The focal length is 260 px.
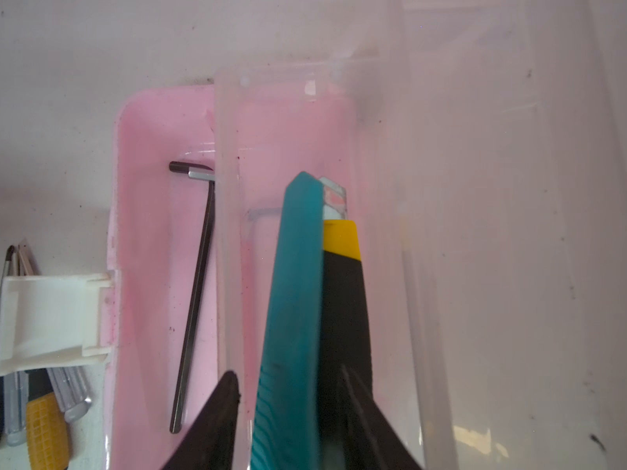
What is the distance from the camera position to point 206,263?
21.3 centimetres

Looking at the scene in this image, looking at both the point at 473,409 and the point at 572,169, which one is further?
the point at 572,169

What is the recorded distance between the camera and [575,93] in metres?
0.269

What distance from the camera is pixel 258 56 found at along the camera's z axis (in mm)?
247

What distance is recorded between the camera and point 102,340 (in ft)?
0.457

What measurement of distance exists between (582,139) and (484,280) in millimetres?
152

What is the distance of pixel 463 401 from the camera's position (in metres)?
0.223

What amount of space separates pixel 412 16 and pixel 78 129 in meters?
0.334

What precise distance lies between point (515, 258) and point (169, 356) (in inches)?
11.79

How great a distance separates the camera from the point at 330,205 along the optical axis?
0.134 meters

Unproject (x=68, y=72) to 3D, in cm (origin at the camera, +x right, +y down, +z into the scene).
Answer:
(-23.7, -14.8, 22.9)

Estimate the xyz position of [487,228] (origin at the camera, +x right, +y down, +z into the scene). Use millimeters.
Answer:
(147, -5, 244)

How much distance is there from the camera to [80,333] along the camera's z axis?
0.141 metres

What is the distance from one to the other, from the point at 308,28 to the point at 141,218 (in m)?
0.227

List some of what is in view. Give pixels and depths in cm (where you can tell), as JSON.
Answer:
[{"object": "black hex key", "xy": [195, 293], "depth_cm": 20.7}, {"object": "teal knife", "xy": [295, 285]}, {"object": "yellow-black knife", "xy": [342, 293]}, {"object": "translucent inner tray", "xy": [225, 204]}]

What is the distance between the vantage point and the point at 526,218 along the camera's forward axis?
0.816 ft

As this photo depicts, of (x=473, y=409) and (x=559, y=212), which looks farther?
(x=559, y=212)

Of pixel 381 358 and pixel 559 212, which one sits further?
pixel 559 212
